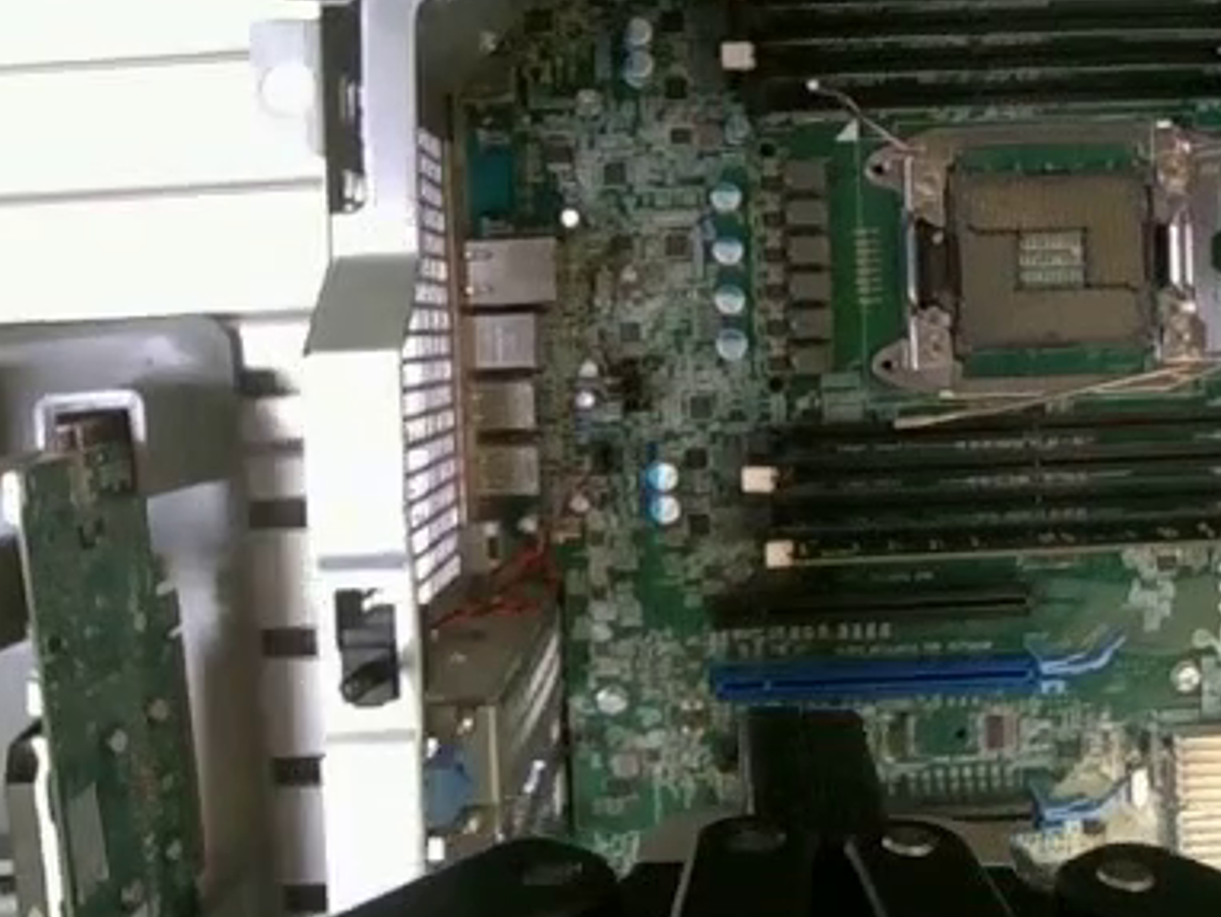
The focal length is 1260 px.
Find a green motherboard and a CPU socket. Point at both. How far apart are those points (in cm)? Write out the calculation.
Green motherboard: pixel (1034, 372), depth ≈ 35.5 cm
CPU socket: pixel (1062, 266), depth ≈ 35.5 cm
Difference in the image plane ≈ 3.1 cm
Depth difference = 35.5 − 35.5 = 0.0 cm
Total distance = √(difference in the image plane² + depth difference²) = √(3.1² + 0.0²) = 3.1 cm
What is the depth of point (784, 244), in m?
0.355
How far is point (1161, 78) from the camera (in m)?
0.353
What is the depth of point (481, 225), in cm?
34.6
